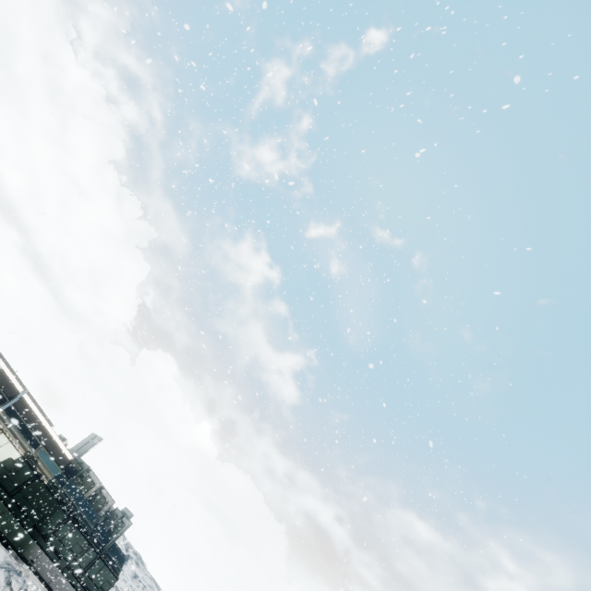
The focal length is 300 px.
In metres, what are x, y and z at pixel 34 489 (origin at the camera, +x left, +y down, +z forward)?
(16.29, 12.14, 18.45)

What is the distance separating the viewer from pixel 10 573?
1535 cm

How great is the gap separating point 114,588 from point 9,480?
68.8 feet

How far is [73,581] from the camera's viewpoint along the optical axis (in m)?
19.0

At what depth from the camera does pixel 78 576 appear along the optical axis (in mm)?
19266

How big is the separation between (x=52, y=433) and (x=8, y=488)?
4411 millimetres

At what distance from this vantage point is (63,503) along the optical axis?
19516mm

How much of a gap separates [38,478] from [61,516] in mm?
2986

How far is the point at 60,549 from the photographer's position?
61.8 ft

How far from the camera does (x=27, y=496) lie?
18188 millimetres

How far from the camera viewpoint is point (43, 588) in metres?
18.3

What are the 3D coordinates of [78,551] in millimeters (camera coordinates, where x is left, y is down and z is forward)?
(14293, 16842, 19422)

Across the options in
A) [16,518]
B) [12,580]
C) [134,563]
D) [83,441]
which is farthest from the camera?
[134,563]

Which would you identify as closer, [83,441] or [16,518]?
[16,518]

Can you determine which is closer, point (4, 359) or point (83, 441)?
point (4, 359)

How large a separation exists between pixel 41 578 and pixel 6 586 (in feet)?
16.1

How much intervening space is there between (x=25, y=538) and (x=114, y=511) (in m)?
7.07

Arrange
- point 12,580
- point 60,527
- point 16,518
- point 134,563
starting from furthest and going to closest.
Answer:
point 134,563 → point 60,527 → point 16,518 → point 12,580

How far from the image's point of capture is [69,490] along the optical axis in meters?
19.6

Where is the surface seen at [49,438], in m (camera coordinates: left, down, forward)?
(17.74, 10.28, 21.30)

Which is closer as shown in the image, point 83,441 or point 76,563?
point 76,563

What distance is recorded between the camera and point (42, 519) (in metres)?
18.5

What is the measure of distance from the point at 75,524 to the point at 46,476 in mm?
3797
